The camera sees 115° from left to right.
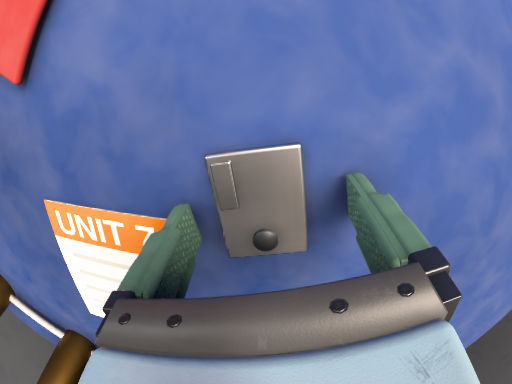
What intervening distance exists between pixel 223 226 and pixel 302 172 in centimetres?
5.9

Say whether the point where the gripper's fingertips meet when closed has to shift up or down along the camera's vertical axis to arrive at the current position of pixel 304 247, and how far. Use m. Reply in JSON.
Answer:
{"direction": "down", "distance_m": 0.026}

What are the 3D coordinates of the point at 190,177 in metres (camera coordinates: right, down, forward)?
(-0.039, -0.009, 0.150)

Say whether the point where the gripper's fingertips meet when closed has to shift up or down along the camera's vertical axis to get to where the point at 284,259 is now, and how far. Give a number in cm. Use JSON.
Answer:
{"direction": "down", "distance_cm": 3.7}

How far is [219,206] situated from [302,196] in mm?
49

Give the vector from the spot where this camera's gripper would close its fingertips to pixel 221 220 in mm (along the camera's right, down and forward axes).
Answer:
(-29, 7, 3)

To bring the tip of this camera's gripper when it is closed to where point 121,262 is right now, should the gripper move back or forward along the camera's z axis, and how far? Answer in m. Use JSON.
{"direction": "forward", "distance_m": 0.031}

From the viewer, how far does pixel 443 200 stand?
0.149 meters

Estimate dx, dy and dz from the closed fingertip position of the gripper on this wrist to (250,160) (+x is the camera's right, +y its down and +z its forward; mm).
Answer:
(-11, -28, -15)

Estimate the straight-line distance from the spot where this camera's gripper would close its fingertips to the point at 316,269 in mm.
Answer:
64

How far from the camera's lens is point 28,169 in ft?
0.497

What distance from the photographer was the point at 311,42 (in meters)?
0.113

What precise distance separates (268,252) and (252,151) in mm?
70

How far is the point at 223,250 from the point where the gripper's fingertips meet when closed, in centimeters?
4.8

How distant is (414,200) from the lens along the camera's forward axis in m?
0.150

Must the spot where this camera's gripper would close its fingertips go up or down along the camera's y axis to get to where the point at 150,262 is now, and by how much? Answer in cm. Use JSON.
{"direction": "down", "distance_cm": 2.1}

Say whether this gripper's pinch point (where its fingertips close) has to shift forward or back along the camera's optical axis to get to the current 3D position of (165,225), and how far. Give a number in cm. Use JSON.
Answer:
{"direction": "back", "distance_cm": 2.0}

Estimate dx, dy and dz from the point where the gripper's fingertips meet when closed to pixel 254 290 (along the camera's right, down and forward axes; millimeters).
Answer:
(-9, 67, 38)

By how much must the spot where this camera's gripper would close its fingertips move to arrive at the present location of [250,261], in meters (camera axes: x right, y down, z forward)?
(-0.012, 0.039, 0.024)

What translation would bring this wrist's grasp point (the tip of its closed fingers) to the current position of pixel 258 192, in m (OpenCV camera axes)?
(-0.007, -0.010, -0.006)
